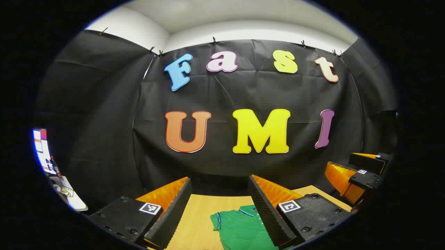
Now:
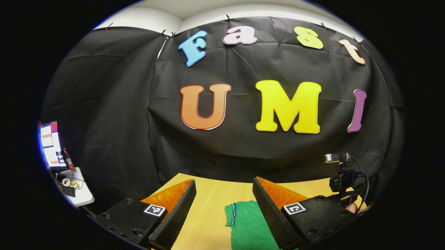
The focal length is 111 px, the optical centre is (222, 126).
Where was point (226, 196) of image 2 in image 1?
[210, 207]
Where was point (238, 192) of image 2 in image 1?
[220, 204]
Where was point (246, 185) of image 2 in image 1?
[227, 198]
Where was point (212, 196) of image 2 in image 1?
[197, 208]
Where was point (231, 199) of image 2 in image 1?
[215, 210]
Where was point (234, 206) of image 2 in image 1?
[218, 215]
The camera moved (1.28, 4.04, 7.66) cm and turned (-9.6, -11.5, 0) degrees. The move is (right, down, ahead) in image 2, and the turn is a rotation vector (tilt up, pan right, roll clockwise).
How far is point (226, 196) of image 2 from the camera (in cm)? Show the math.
Same point in image 1: (210, 207)
Lens distortion: too large to triangulate
Depth by eye: about 40.0 cm
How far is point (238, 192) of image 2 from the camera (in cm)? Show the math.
Same point in image 1: (220, 204)
Lens distortion: too large to triangulate
Depth by eye: about 42.7 cm
